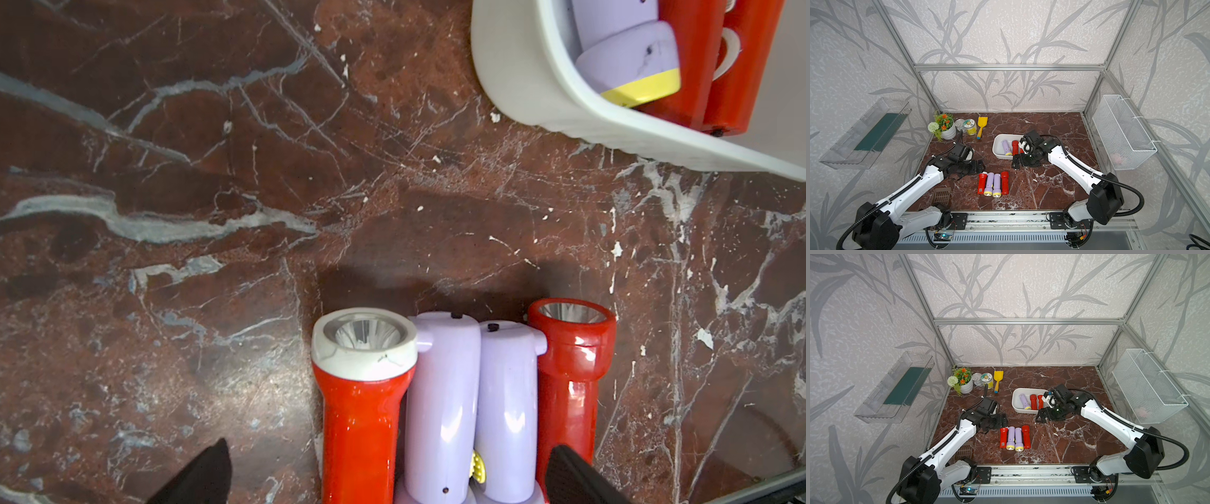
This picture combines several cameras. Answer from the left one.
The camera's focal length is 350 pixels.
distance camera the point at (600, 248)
24.5 cm
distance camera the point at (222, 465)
8.8 cm
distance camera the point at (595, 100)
14.1 cm
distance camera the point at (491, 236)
21.1 cm
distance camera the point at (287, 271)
16.8 cm
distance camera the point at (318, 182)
16.9 cm
